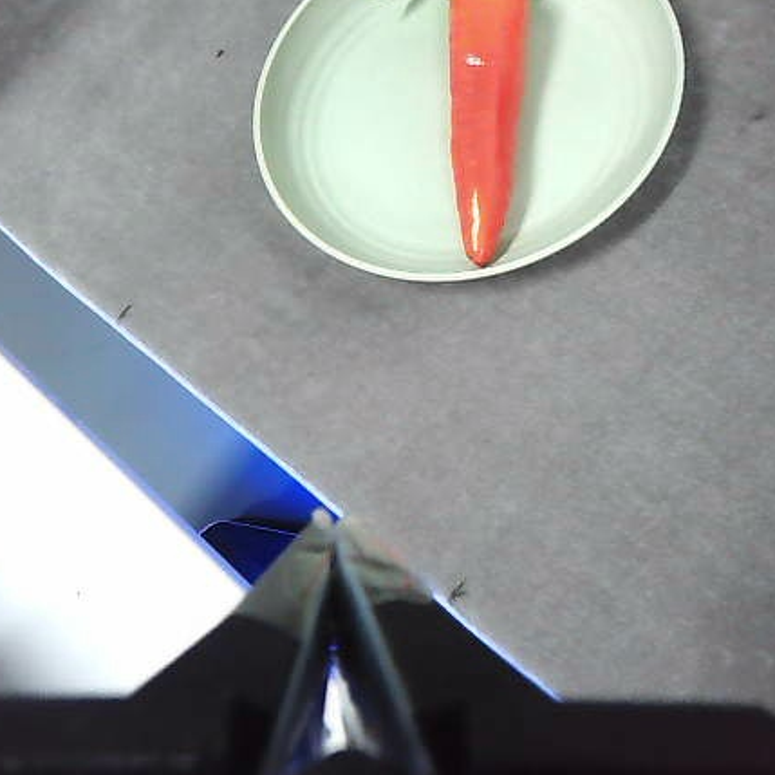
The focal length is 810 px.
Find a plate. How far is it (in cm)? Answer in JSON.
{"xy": [351, 105], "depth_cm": 42.0}
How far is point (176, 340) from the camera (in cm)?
40.7
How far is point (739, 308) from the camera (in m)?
0.34
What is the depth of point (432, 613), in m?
0.10
